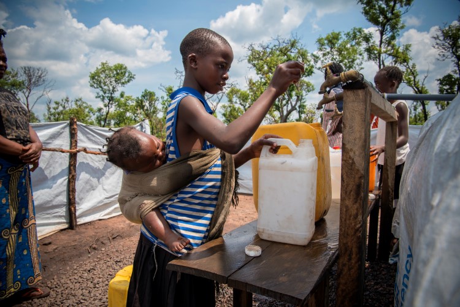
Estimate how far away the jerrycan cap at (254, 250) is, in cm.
108.6
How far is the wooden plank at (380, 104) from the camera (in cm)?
154.8
